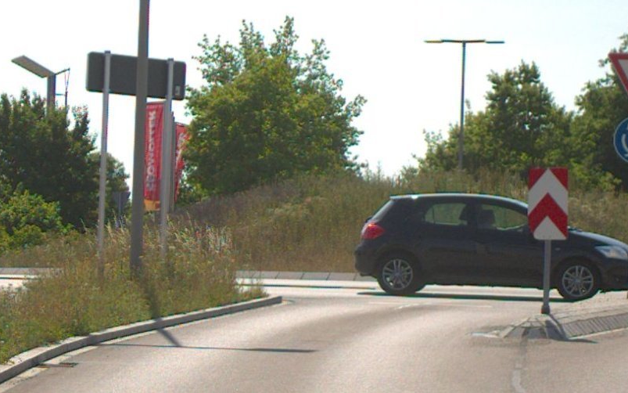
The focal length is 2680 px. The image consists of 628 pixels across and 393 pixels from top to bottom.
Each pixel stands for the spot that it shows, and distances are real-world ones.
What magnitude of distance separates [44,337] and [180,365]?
1.31 metres

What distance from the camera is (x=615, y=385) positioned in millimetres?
20502

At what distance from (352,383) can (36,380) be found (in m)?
2.40

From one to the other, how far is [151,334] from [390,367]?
168 inches

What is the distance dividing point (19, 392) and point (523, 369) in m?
4.96

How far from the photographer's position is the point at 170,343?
24763 millimetres

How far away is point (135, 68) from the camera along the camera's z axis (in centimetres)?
3394

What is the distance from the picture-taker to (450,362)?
23.2 meters

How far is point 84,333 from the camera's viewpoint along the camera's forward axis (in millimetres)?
23802

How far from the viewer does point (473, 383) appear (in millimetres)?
20337

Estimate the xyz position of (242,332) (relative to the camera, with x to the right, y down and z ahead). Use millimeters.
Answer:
(-717, 1355, 26879)

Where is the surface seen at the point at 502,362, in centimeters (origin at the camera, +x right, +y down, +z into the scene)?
(162, 142, 2323)

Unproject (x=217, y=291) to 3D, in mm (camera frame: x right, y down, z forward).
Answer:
(-1107, 1079, 30722)

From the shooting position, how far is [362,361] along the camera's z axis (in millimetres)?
23062

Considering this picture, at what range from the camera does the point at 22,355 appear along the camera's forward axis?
821 inches

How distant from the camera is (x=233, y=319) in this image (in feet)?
95.6
